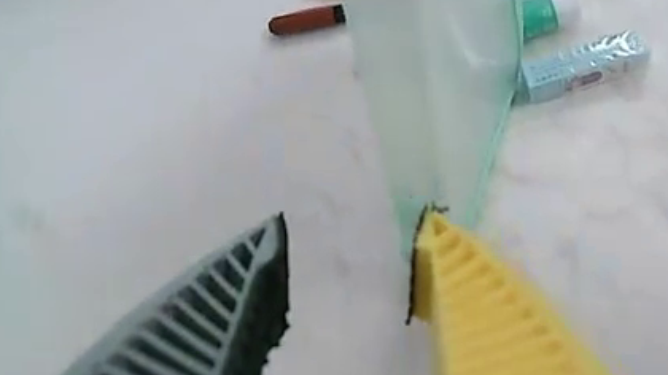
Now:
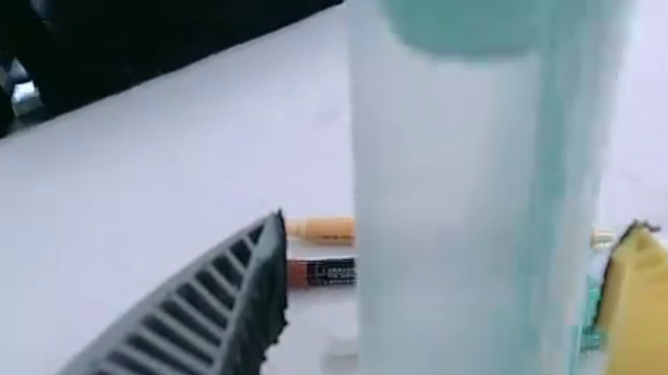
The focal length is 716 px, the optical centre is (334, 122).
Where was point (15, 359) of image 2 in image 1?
[147, 126]
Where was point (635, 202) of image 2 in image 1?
out of view
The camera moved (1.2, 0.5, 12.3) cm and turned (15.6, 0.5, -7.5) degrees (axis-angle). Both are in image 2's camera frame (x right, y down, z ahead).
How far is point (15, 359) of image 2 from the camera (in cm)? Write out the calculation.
Match in image 1: (147, 126)
Lens distortion: small
With the camera's turn undone = (147, 126) rotated by (-15.6, -0.5, 7.5) degrees = (122, 299)
Shift in x = 122 − 15 = 107 px
Pixels from centre = 122 − 334 = -212 px
Depth = (focal length × move right − pixels from centre × move ahead) ÷ shift = (716 × 1.2 − (-212) × 12.3) ÷ 107 = (859.2 − (-2607.6)) ÷ 107 = 3466.8 ÷ 107 = 32.4 cm
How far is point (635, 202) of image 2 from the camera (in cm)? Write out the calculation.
Match in image 1: out of view, so can't triangulate
Estimated depth ≈ 30.7 cm
